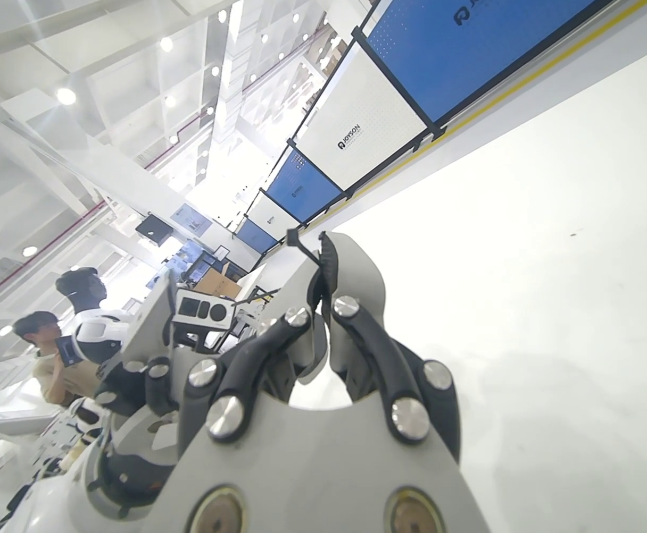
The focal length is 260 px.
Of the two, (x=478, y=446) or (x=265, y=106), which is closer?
(x=478, y=446)

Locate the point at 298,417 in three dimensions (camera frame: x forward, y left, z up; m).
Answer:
(0.063, 0.006, -0.038)

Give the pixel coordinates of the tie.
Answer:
[304, 250]

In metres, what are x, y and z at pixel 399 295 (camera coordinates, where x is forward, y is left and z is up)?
(0.306, -0.100, -0.035)

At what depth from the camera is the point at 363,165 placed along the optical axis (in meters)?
2.698

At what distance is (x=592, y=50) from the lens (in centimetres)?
115.5

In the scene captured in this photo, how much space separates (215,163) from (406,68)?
216.08 inches

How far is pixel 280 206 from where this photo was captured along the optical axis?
3.943 m

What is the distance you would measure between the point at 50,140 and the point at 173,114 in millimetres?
2338

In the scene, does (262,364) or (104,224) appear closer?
(262,364)

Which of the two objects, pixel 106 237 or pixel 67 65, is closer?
pixel 67 65

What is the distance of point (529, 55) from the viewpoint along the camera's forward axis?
4.802 ft

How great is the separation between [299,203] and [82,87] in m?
3.766

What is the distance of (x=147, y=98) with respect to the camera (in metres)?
4.238

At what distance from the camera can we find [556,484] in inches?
4.88

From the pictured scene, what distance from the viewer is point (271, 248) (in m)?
4.752

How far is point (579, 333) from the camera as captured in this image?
0.492 ft

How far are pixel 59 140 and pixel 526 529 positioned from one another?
541.4 centimetres
